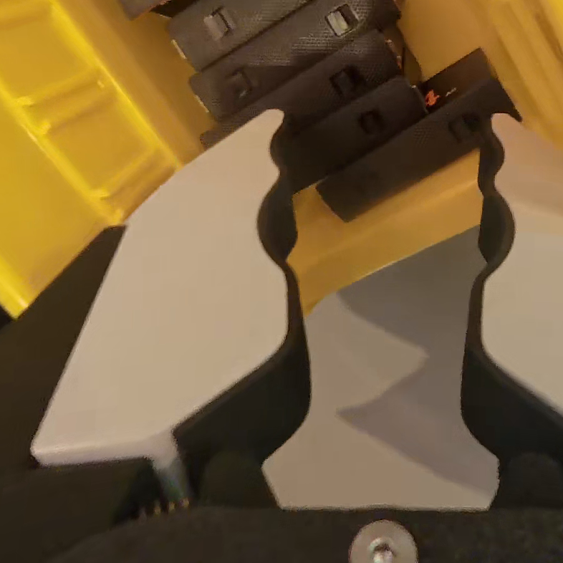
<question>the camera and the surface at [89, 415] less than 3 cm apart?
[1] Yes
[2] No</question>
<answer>2</answer>
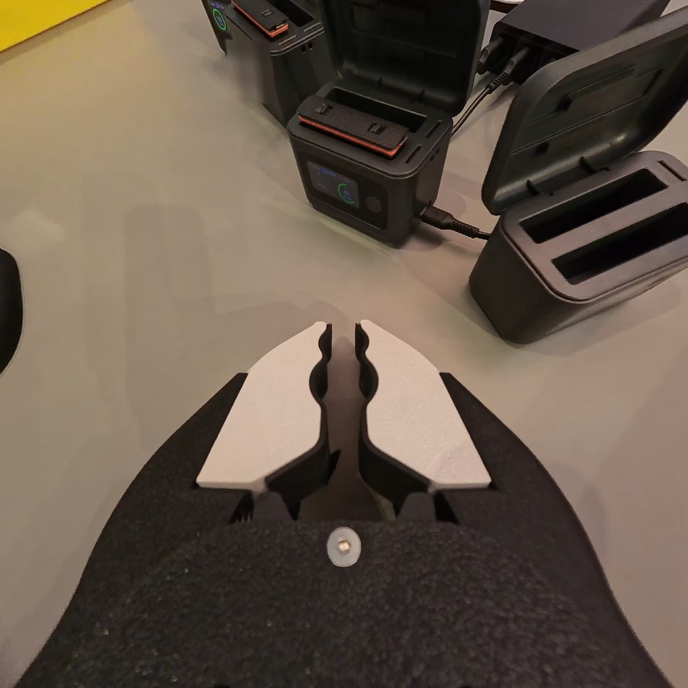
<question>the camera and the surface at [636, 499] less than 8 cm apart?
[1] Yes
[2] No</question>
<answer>2</answer>
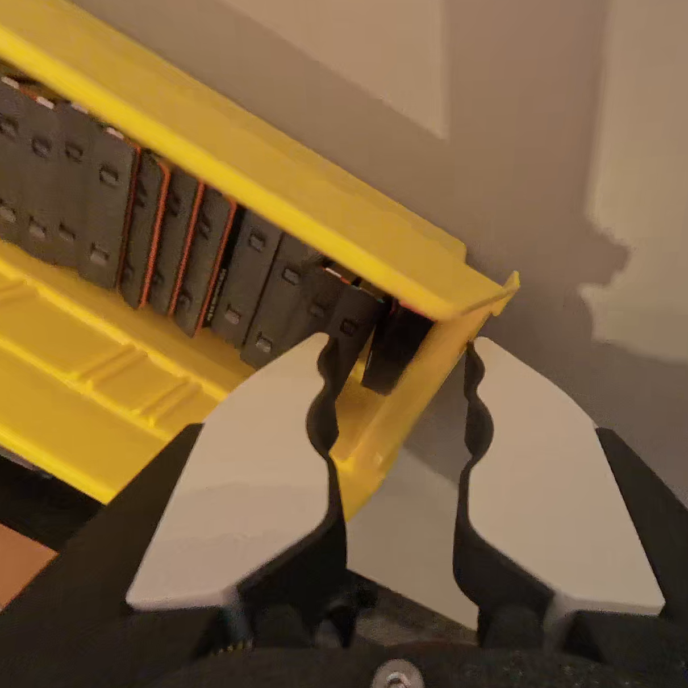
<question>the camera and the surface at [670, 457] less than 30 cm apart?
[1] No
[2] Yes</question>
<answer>2</answer>
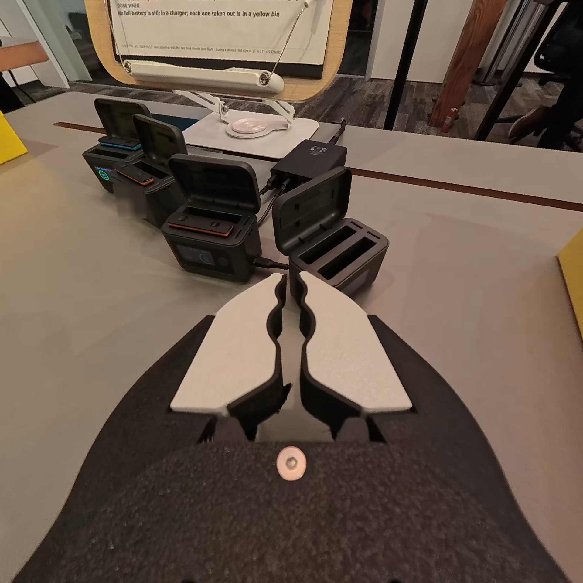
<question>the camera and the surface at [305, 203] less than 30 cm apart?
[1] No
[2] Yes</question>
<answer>2</answer>
